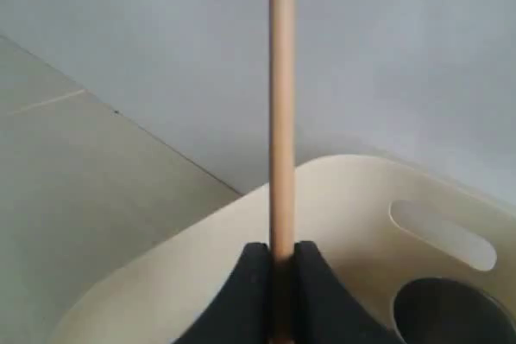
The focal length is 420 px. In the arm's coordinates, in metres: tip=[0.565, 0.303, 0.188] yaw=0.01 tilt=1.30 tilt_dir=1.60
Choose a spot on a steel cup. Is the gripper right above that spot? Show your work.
Steel cup: at (457, 328)
Spot straight below the gripper: (280, 274)
Gap right in the picture ≈ 0.112 m
Gap up in the picture ≈ 0.078 m (measured parallel to the ground, though from here the point appears below the landing spot)
Picture right, in the arm's axes = (cos(yaw), sin(yaw)) = (cos(0.01), sin(0.01)) = (1.000, 0.010)
Picture up, in the arm's axes = (-sin(yaw), cos(yaw)) = (-0.010, 1.000)
Move = gap right × picture right + gap up × picture up = 0.112 × (1.000, 0.010) + 0.078 × (-0.010, 1.000) = (0.111, 0.079) m
Target = tip + move = (0.565, 0.303) + (0.111, 0.079) = (0.676, 0.382) m
Distance to move = √(0.111² + 0.079²) = 0.136 m
Lined up (within 0.02 m)? 0.136 ≥ 0.02, so no
